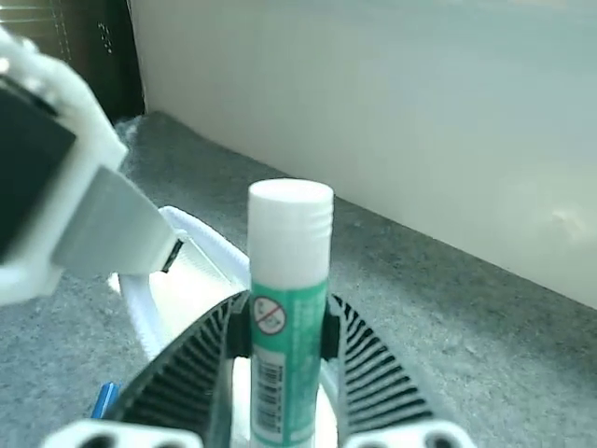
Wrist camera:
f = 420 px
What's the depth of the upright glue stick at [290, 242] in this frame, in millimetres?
about 105 millimetres
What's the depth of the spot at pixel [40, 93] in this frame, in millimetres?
about 84 millimetres
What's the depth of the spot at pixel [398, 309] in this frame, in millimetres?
about 381 millimetres
